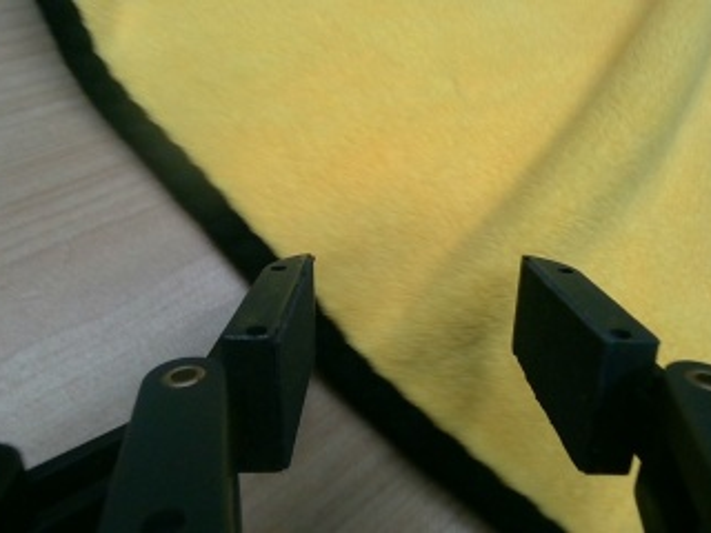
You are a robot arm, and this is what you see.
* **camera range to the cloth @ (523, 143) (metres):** 0.17
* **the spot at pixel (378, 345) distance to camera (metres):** 0.12
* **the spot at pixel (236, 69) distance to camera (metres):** 0.16
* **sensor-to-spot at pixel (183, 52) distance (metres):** 0.16
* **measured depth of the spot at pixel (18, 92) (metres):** 0.14
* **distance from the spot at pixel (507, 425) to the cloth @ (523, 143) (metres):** 0.10
